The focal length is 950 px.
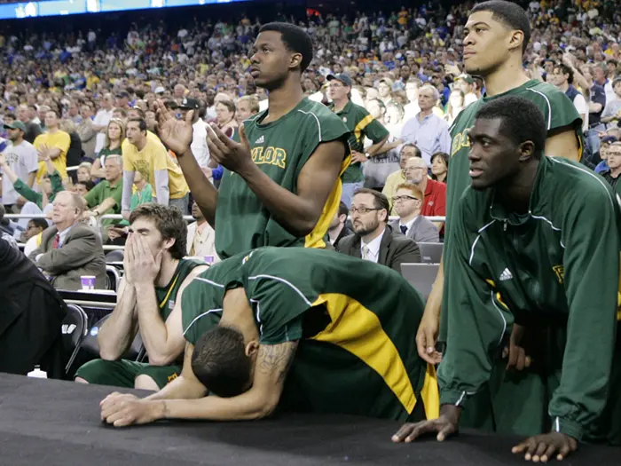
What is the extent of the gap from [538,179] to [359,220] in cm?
376

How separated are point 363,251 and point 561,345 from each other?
3.44 metres

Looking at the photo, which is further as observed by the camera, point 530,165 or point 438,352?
point 438,352

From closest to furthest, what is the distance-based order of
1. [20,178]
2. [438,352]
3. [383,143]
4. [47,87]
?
1. [438,352]
2. [383,143]
3. [20,178]
4. [47,87]

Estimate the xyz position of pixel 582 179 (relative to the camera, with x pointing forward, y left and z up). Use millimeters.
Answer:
(2619, -748, 146)

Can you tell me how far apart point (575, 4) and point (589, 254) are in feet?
55.9

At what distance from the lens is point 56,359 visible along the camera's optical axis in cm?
500

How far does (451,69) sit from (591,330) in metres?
12.0

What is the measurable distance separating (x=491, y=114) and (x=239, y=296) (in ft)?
3.26

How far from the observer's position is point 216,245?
3521 millimetres

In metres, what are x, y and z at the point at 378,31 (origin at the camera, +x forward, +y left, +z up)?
(22.23, -1.58, 4.70)

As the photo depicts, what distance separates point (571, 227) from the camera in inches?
101

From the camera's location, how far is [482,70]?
324 centimetres

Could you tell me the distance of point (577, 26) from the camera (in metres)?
17.2

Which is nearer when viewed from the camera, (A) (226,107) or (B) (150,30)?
(A) (226,107)

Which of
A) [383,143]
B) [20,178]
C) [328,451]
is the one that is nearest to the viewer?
[328,451]

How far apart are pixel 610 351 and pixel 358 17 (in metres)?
22.2

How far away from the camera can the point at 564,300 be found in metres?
2.82

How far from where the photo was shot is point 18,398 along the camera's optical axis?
130 inches

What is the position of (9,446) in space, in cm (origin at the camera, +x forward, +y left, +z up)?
(256, 81, -58)

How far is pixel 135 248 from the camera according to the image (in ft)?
14.1

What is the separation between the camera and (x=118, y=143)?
10188 millimetres

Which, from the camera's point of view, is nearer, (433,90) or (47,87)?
(433,90)
